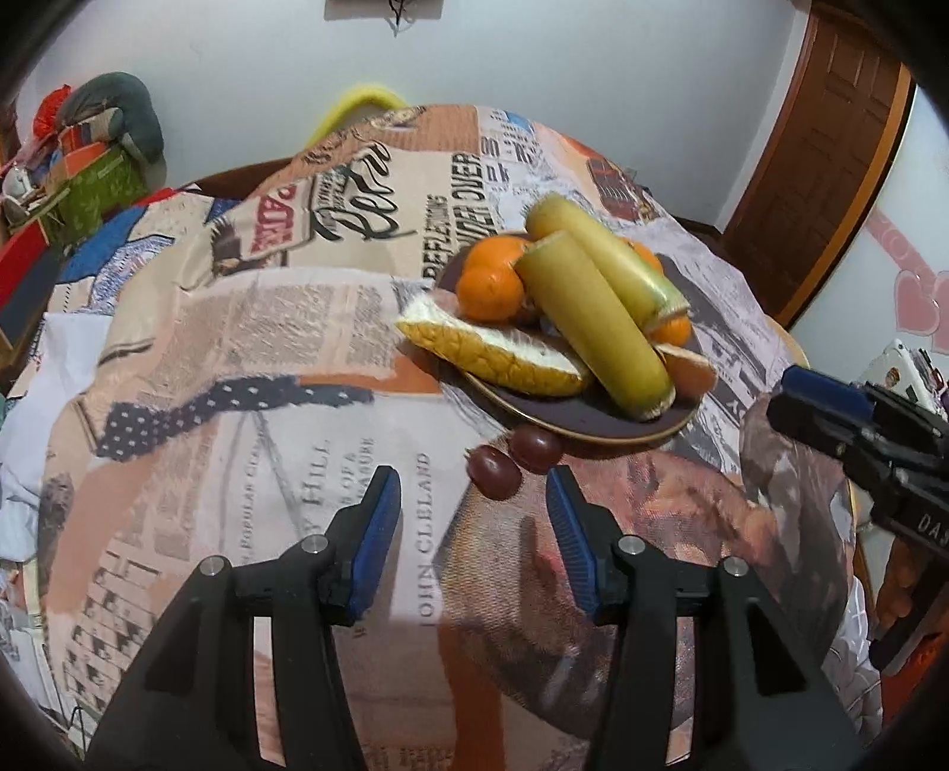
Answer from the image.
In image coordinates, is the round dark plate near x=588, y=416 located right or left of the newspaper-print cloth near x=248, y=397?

Right

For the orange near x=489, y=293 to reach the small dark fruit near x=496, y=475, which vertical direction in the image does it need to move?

Down

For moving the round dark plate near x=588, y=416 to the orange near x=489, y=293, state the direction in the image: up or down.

Up

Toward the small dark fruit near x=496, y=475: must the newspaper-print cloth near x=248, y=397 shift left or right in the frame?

Right

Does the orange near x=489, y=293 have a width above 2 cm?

Yes

